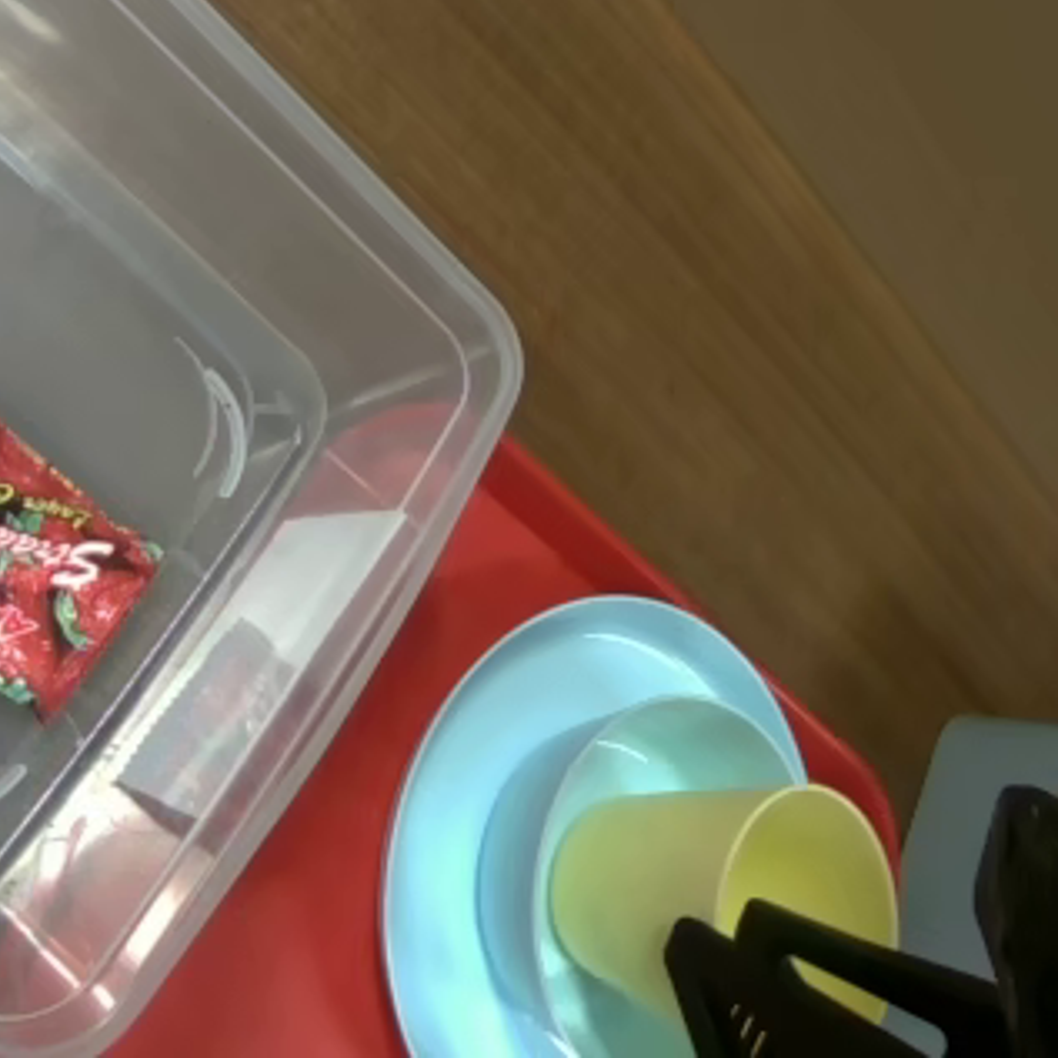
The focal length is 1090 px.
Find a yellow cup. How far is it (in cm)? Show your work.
Location: (679, 856)
Opposite edges: (557, 939), (874, 832)
Apparent size = sqrt((874 - 557)^2 + (939 - 832)^2) = 335 px
True size: about 9.6 cm
Distance = focal length * true size / apparent size = 1090 * 9.6 / 335 = 31.2 cm
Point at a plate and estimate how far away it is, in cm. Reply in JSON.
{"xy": [612, 652], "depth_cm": 38.5}
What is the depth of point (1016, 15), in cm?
41.5
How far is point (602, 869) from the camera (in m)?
0.311
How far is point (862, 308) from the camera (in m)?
0.519
